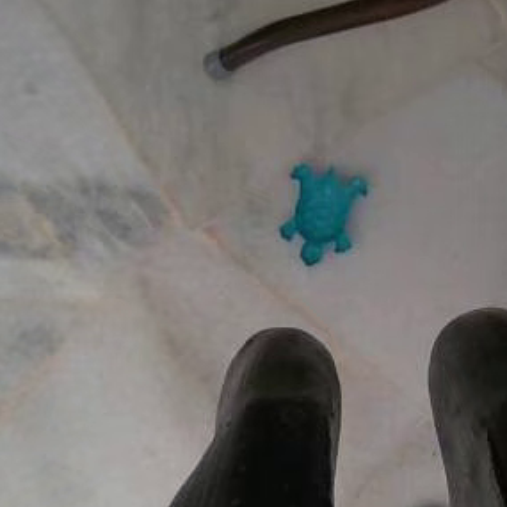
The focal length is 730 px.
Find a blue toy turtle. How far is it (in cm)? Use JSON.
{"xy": [322, 212], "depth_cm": 66.1}
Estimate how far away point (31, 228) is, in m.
0.679
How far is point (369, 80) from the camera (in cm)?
67.4
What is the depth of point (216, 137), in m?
0.676
